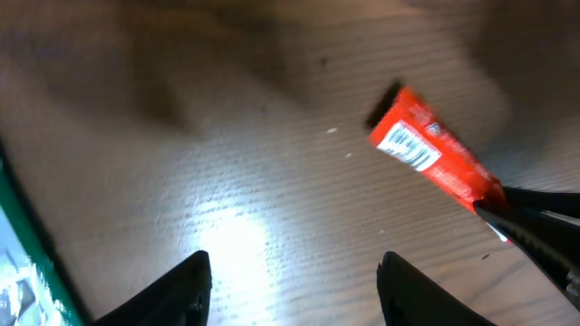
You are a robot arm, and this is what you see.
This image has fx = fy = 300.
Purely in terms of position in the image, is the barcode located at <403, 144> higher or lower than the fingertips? higher
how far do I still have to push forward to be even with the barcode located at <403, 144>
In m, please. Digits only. 0.076
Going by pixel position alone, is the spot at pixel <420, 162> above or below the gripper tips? above
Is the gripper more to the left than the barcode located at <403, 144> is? yes
